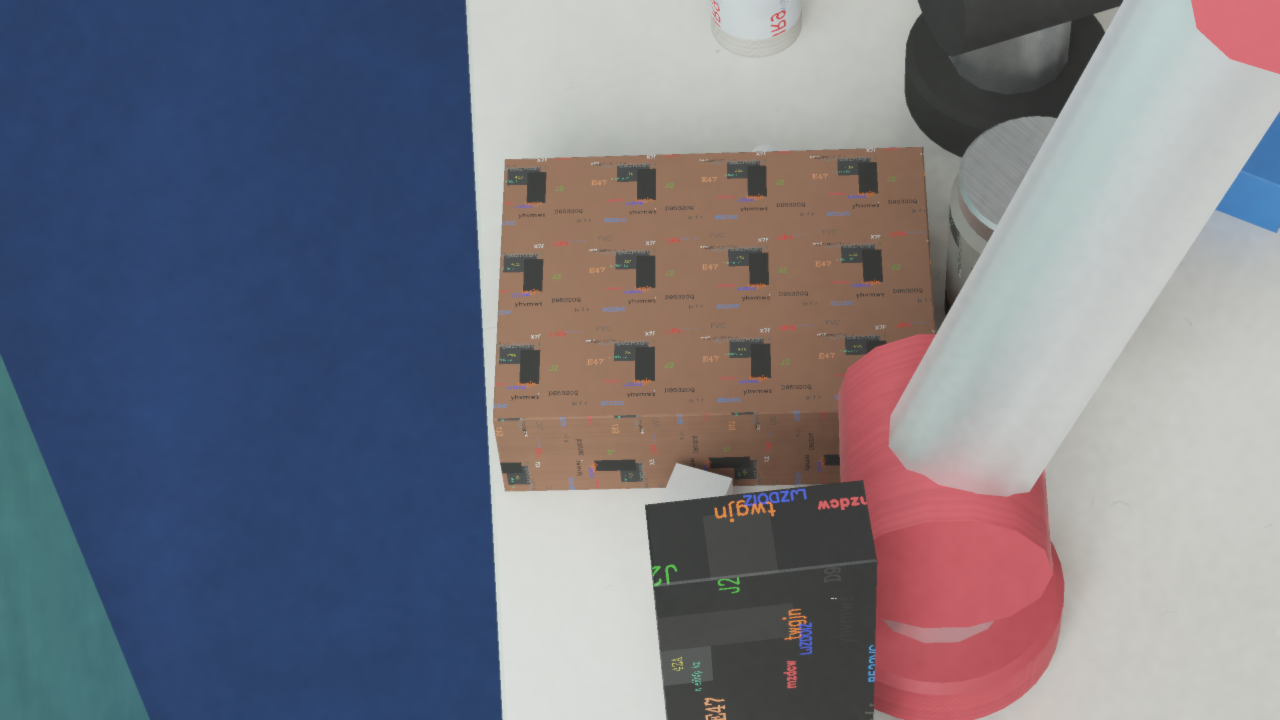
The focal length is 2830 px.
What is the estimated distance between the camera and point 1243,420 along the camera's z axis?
136.8 cm

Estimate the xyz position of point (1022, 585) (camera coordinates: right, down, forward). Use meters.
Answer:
(0.162, 0.095, 1.197)

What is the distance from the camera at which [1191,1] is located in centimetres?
90.3

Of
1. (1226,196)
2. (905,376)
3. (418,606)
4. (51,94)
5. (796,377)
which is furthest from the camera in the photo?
(51,94)

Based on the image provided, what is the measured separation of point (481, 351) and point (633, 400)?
1.278m

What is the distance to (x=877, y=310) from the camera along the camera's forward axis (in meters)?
1.341

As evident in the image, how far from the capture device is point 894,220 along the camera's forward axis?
54.03 inches

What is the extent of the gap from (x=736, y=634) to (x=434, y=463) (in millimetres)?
1402

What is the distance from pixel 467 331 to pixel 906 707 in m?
1.375

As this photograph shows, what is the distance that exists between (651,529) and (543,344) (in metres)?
0.244

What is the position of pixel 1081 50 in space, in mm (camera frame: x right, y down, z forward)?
(229, -160, 1465)

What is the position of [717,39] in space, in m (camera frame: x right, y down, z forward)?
(0.042, -0.173, 1.528)

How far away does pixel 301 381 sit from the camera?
2.580m

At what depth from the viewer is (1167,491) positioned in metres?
1.347

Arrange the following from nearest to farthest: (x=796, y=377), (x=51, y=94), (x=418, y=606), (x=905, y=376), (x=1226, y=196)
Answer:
(x=905, y=376)
(x=796, y=377)
(x=1226, y=196)
(x=418, y=606)
(x=51, y=94)

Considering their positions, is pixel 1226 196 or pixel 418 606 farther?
pixel 418 606

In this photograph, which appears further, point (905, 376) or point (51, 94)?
point (51, 94)

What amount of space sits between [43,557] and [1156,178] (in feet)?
3.753

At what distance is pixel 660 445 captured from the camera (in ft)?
4.373

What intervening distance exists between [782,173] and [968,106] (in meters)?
0.118

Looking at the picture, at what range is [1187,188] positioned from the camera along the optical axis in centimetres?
100.3

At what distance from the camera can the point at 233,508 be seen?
2.503 metres

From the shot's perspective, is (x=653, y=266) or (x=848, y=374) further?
(x=653, y=266)
